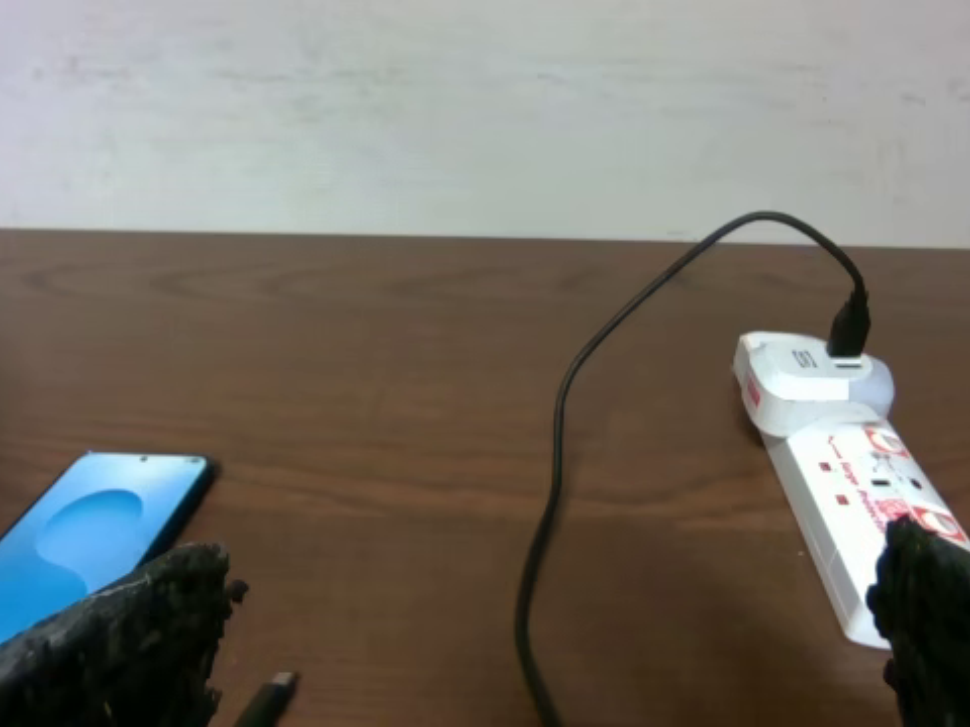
Q1. If something were placed exactly halfway between the phone at (104, 522) and the black plug at (849, 330), would it appear to the left of the phone at (104, 522)?
A1. no

Q2. If the image were flipped left-to-right, on which side of the black plug at (849, 330) would the phone at (104, 522) be, right or left?
A2. right

Q3. If the image is read out row by row starting from the top, is the black plug at (849, 330) reached before the phone at (104, 522)?
A3. yes

